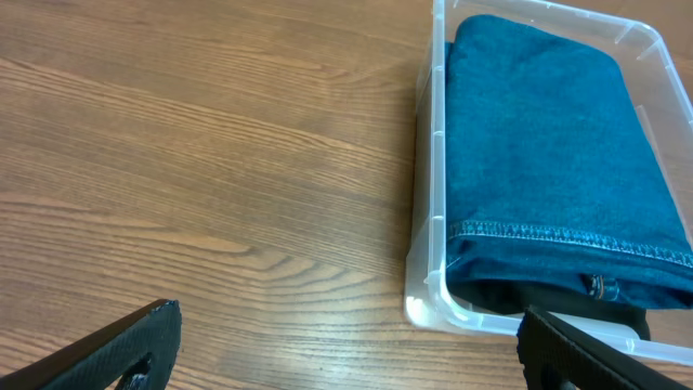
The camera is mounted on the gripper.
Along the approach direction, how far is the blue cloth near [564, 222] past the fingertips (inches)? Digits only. 6.8
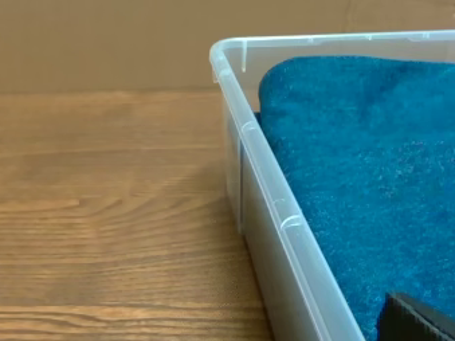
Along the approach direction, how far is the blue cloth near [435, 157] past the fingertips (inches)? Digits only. 5.5
